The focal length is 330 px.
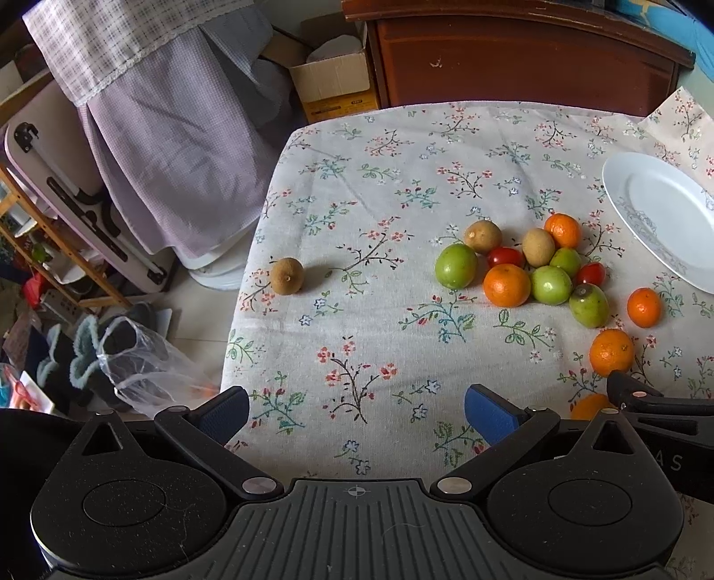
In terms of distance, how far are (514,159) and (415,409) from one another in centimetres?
28.0

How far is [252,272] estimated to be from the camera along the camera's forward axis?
281 mm

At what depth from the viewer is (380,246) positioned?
0.895 feet

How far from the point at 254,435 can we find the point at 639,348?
283 millimetres

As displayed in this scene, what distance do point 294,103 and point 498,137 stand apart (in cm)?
37.5

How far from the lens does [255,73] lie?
0.408 metres

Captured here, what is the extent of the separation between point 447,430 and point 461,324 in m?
0.075

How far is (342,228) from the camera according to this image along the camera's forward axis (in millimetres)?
293

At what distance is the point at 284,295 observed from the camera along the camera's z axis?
255 mm

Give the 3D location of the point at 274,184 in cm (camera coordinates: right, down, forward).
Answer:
(-9.4, -13.9, 34.9)

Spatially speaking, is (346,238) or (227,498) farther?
(346,238)

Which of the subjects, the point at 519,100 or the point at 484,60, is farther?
the point at 519,100

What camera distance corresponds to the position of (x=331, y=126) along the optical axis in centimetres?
38.3

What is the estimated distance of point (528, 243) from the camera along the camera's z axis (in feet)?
0.737

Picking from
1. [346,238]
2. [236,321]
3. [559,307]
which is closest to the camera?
[559,307]

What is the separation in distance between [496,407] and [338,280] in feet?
0.575

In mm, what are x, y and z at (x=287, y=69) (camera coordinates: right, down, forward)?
(-122, -408, 454)

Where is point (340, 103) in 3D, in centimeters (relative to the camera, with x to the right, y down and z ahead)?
(-3.1, -35.6, 50.3)

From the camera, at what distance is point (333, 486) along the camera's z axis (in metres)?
0.061

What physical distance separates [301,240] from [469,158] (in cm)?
19.7

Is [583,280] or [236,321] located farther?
[236,321]

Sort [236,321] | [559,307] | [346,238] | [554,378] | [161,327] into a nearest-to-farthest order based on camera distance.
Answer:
[554,378] → [559,307] → [236,321] → [346,238] → [161,327]

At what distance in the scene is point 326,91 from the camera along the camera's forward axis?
0.468m
